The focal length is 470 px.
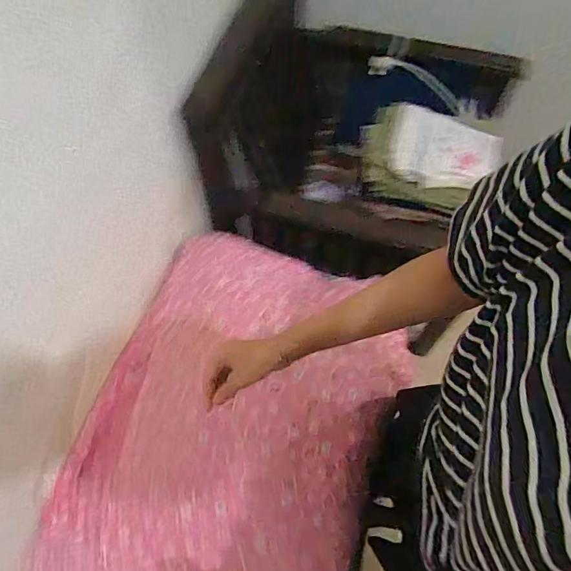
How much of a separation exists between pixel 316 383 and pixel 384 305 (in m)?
0.316

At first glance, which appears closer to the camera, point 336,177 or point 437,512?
point 437,512

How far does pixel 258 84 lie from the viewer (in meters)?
1.197

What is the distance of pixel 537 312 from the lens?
0.320 meters

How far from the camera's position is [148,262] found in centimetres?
91.9

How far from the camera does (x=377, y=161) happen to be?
944 mm

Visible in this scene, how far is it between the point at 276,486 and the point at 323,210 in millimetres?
541

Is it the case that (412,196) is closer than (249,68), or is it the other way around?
(412,196)

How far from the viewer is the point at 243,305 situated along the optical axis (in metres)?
0.814

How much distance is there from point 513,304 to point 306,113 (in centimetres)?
105.1

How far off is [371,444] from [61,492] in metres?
0.502

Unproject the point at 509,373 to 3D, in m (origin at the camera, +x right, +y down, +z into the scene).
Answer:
(0.157, 0.062, 0.329)

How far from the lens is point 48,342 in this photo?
32.15 inches

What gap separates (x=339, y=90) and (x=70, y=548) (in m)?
1.156

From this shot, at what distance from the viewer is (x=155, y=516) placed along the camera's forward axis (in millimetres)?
686

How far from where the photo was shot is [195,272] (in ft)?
2.878

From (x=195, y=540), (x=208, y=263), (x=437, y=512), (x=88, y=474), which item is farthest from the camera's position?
(x=208, y=263)

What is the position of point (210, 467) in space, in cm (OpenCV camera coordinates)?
(-11.4, 27.7, 71.7)

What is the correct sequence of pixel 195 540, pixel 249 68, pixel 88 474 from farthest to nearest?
pixel 249 68 > pixel 88 474 > pixel 195 540

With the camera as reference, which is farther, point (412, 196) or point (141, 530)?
point (412, 196)

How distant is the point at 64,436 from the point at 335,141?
0.973 meters

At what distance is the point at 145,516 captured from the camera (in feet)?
2.251

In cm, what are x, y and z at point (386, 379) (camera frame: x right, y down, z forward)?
(18.1, 16.8, 84.2)
